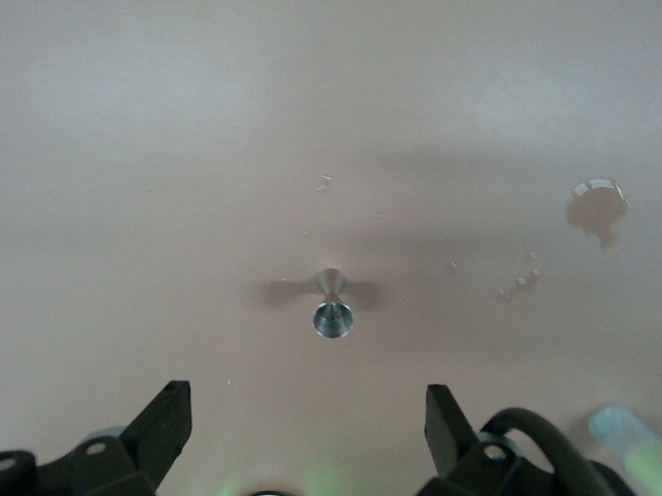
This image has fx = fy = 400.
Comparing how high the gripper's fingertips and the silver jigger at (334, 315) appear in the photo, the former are lower.
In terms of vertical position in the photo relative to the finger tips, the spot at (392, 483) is further down.
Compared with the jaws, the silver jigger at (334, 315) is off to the right.
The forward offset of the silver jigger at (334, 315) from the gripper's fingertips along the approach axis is 30.4 centimetres.
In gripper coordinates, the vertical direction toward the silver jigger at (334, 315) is down.
